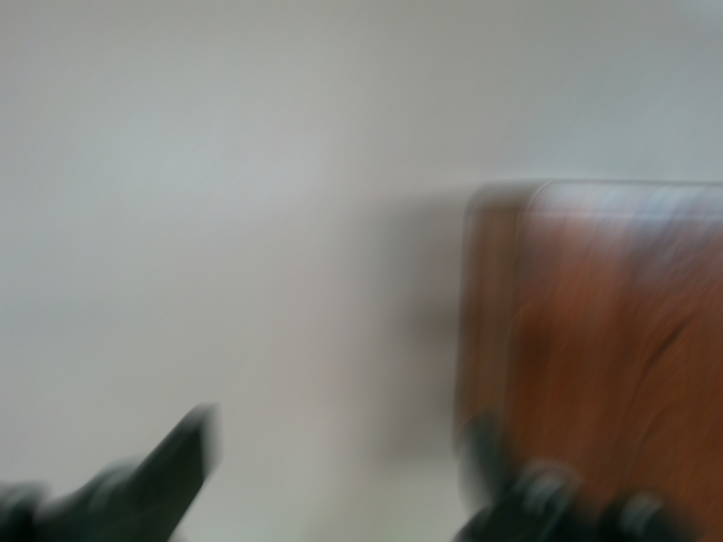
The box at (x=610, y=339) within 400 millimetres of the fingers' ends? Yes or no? Yes
